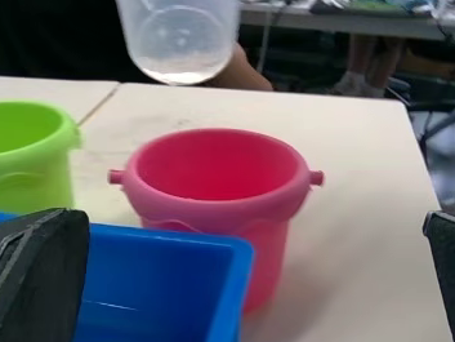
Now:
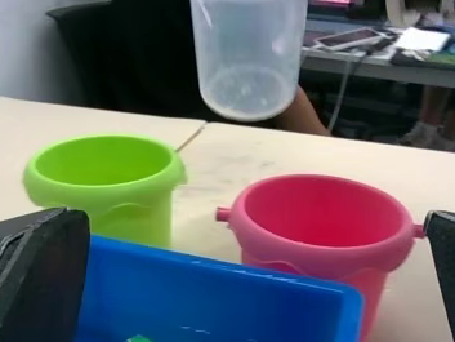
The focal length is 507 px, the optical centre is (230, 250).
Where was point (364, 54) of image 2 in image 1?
[283, 4]
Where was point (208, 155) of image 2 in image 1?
[120, 117]
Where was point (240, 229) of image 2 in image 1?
[131, 190]
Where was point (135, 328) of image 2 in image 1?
hidden
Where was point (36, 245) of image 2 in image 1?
on the gripper
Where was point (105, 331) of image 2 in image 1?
hidden
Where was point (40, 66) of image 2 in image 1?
out of view
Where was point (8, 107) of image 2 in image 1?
out of view
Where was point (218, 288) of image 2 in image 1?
[107, 253]
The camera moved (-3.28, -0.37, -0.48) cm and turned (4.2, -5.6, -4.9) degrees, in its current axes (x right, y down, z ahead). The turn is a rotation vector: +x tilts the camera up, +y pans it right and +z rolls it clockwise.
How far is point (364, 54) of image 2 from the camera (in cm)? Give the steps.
Match in image 1: (283, 4)
Lens distortion: small
Corrected for the turn = (283, 4) rotated by (-4.2, 5.6, 4.9) degrees = (350, 52)
Disparity in x = 350 - 364 = -14 px
Pixels from centre = 350 - 230 = 120 px
Depth = (focal length · move right - pixels from centre · move ahead) / disparity = (507 · (-3.28) - 120 · (-0.48)) / (-14) = (-1662.96 - (-57.6)) / (-14) = -1605.36 / (-14) = 114.7 cm
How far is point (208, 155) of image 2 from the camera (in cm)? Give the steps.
Match in image 1: (120, 117)
Lens distortion: small
Corrected for the turn = (120, 117) rotated by (-4.2, 5.6, 4.9) degrees = (182, 151)
Disparity in x = 182 - 208 = -26 px
Pixels from centre = 182 - 230 = -48 px
Depth = (focal length · move right - pixels from centre · move ahead) / disparity = (507 · (-3.28) - (-48) · (-0.48)) / (-26) = (-1662.96 - 23.04) / (-26) = -1686 / (-26) = 64.8 cm
